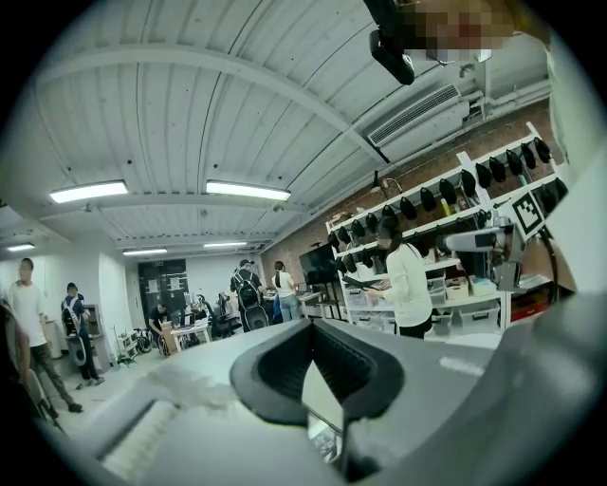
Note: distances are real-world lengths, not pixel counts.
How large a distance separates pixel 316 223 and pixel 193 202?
2326mm

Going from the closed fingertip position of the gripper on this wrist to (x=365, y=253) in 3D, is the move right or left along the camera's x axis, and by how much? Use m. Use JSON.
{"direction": "right", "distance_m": 0.738}

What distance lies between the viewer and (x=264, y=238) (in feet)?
13.660

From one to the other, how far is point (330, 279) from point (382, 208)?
142.5cm

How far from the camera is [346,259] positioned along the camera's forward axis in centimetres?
185.7

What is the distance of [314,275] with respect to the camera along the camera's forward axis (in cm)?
269.1

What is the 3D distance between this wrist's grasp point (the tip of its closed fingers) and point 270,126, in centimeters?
171.1

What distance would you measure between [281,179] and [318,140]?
2.802 feet

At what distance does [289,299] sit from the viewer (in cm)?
235.6

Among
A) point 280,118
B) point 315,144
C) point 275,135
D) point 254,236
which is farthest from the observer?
point 254,236

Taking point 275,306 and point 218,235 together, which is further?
point 218,235

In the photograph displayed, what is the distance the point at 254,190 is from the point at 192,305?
2.889 meters

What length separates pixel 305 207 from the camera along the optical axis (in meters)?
3.110

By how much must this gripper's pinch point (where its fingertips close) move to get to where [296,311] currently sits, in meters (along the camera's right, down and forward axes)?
(-0.140, 1.099, 2.223)

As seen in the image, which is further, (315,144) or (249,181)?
(249,181)

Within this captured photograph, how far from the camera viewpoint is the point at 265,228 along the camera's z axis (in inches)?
151.56

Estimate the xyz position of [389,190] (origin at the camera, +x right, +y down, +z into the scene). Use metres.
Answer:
(1.256, -0.813, 1.838)

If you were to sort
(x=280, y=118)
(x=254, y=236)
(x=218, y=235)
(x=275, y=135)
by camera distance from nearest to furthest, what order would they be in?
(x=280, y=118) → (x=275, y=135) → (x=218, y=235) → (x=254, y=236)

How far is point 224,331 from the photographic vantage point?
6.965ft

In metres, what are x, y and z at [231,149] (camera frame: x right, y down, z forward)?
(-0.818, -1.091, 1.336)

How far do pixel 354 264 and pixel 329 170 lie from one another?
149.8 centimetres

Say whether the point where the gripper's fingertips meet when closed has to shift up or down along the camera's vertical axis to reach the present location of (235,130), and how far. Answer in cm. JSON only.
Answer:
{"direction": "up", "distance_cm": 121.6}

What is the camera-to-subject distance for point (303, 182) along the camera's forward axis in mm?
2304

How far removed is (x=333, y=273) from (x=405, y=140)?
7.018 feet

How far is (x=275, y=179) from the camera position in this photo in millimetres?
2084

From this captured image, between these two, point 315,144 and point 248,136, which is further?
point 315,144

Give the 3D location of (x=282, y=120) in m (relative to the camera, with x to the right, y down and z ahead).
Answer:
(-0.219, -1.261, 1.149)
